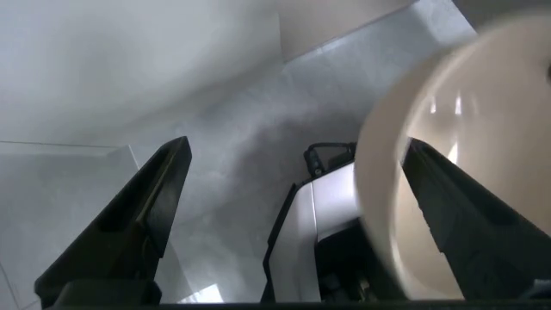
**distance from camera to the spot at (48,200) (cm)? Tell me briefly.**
Looking through the camera, the spot at (48,200) is about 43.4 centimeters away.

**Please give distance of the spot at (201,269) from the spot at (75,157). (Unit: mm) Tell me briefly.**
From the spot at (201,269) to the spot at (75,157) it is 397 millimeters.

